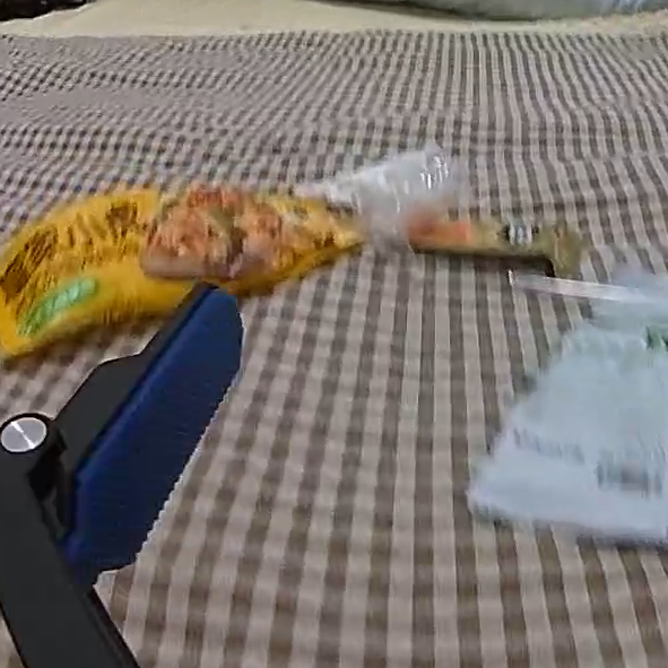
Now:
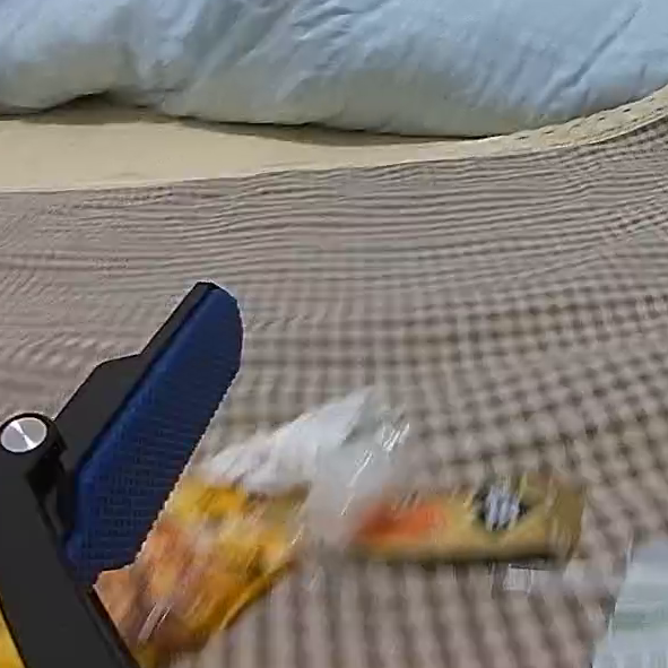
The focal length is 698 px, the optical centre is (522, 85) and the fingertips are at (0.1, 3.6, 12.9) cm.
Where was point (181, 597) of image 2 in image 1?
[266, 247]
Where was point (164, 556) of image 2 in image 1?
[258, 224]
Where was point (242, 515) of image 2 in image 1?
[322, 214]
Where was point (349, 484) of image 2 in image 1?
[408, 194]
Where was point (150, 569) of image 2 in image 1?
[248, 229]
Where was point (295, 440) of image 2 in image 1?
[368, 176]
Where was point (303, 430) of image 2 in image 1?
[375, 171]
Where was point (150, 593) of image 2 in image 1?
[245, 243]
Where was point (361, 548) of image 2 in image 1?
[408, 241]
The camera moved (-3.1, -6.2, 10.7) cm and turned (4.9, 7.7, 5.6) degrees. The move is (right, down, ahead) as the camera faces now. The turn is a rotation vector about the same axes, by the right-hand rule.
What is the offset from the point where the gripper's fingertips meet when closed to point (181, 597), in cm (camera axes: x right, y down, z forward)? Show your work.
Match in image 1: (266, 247)
Lens distortion: too large to triangulate
Depth by eye ≈ 17.1 cm
Right of the camera ≈ -11.8 cm
Down from the camera ≈ 17.8 cm
From the fingertips = (right, down, depth) − fingertips = (-11.8, 17.8, 17.1) − (0.1, 3.6, 12.9) = (-11.9, 14.2, 4.2) cm
Would the fingertips close on that exact spot? no
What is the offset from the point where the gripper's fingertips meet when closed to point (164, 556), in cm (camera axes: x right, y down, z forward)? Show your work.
Match in image 1: (258, 224)
Lens distortion: too large to triangulate
Depth by eye ≈ 18.5 cm
Right of the camera ≈ -13.0 cm
Down from the camera ≈ 17.1 cm
From the fingertips = (right, down, depth) − fingertips = (-13.0, 17.1, 18.5) − (0.1, 3.6, 12.9) = (-13.1, 13.5, 5.6) cm
Would the fingertips close on that exact spot? no
